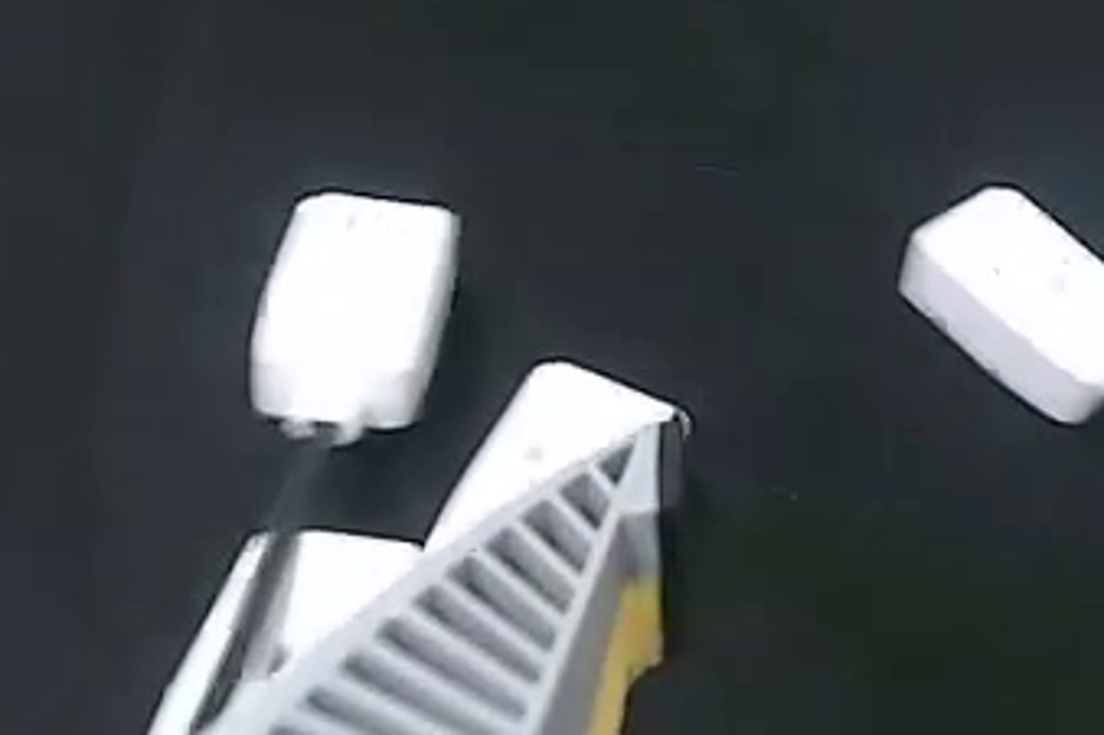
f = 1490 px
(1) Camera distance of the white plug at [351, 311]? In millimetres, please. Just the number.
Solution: 274
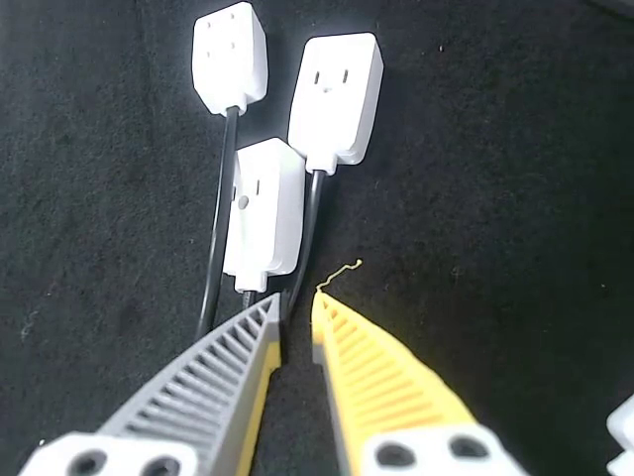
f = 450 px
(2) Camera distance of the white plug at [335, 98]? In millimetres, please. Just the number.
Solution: 170
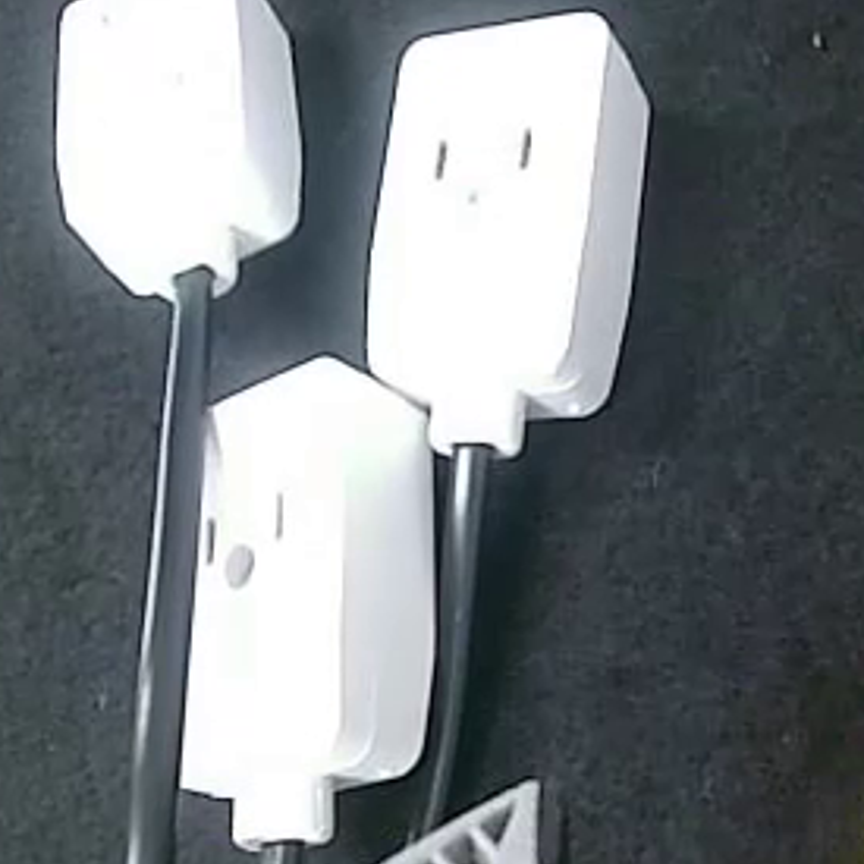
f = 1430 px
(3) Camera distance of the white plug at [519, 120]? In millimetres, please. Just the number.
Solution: 177
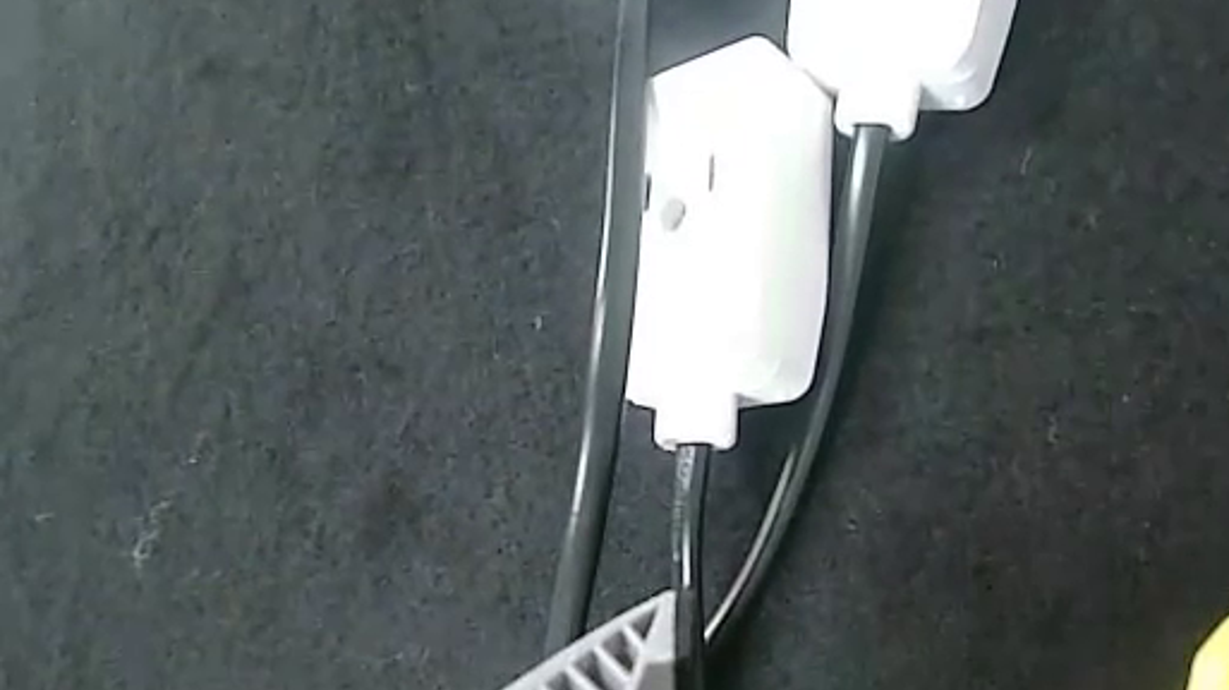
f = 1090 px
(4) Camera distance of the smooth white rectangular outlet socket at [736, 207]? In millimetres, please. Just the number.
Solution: 152
